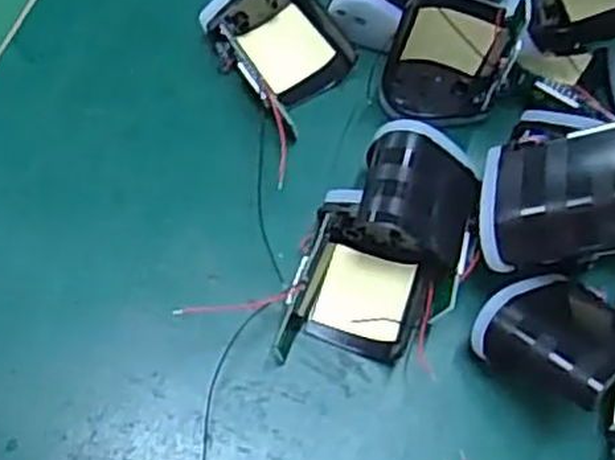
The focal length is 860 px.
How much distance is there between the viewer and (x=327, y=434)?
0.24 meters

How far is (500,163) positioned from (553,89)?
4.2 centimetres

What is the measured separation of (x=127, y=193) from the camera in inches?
10.33

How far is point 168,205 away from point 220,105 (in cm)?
4.0

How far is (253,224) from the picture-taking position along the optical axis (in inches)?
10.30

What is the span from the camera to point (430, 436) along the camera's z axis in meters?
0.24

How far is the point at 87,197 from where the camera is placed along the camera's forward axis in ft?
0.86

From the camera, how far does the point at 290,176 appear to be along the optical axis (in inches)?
10.48

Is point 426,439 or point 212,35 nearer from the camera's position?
point 426,439

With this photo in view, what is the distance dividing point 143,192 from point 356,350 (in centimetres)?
8.1

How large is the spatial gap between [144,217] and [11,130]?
52mm

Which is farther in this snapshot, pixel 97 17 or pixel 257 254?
pixel 97 17

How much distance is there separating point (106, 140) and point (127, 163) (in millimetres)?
11

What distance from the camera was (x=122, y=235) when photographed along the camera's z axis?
256mm

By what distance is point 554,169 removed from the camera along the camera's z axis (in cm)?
24.2

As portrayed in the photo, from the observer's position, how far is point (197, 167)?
10.57 inches

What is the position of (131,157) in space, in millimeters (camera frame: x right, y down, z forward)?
(-56, -23, 268)

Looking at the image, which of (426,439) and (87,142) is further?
(87,142)

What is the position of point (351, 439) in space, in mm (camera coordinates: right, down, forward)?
(12, 58, 237)

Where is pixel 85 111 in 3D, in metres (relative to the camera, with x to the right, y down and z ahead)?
(-0.072, -0.038, 0.272)

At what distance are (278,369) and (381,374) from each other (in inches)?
1.16
